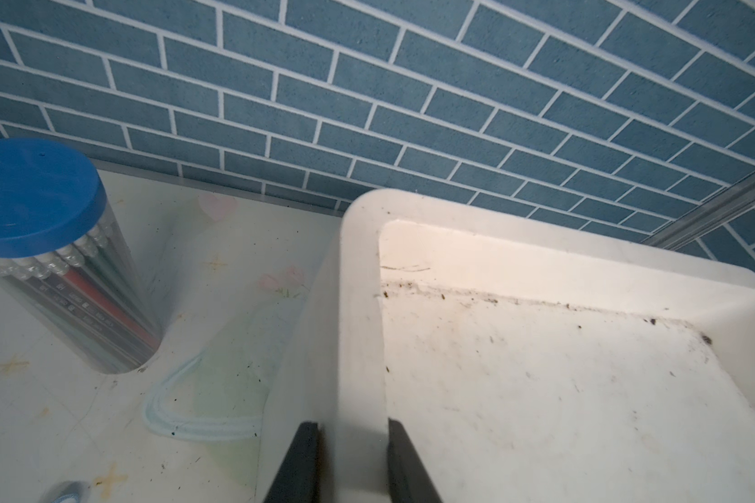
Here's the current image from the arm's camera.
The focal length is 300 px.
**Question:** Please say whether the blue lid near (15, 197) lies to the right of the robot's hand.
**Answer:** no

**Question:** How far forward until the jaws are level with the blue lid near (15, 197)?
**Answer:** 0.087 metres

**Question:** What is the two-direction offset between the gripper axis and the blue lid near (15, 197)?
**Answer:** left by 0.168 metres, up by 0.042 metres

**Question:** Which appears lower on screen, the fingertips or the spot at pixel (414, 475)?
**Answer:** the spot at pixel (414, 475)

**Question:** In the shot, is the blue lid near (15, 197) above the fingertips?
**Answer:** yes

